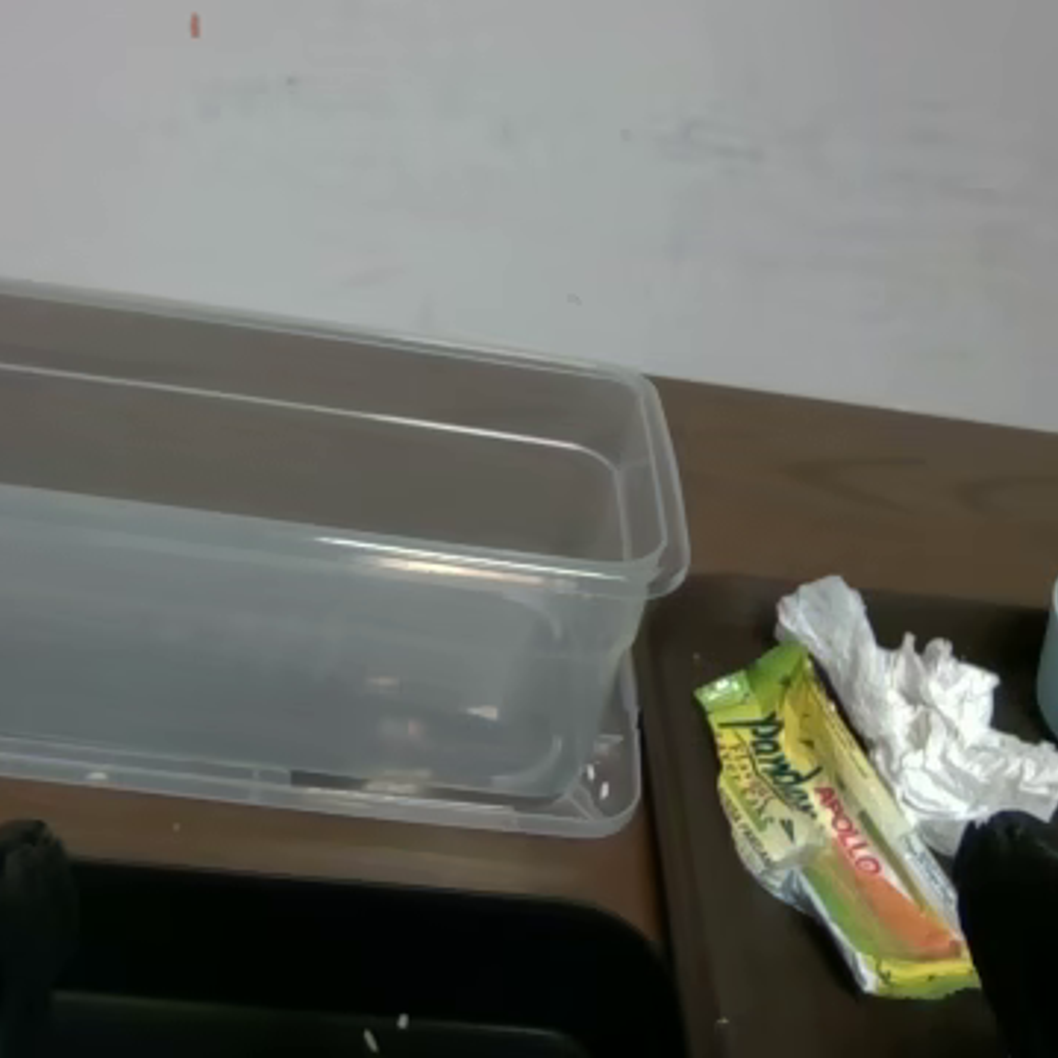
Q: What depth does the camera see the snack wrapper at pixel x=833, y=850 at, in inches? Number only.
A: 11.7
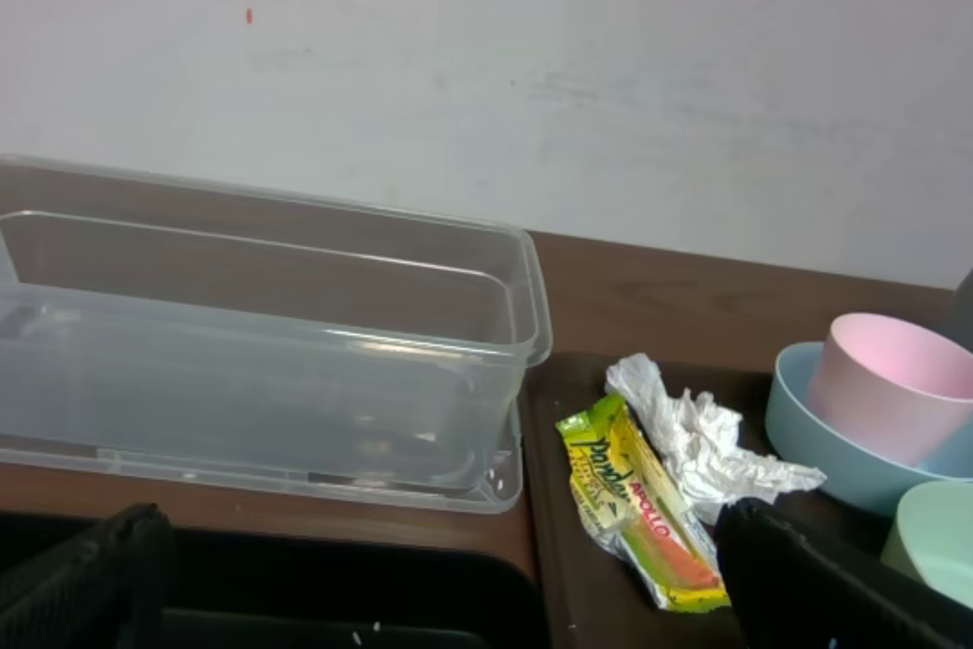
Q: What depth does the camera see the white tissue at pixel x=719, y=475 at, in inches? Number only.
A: 12.4
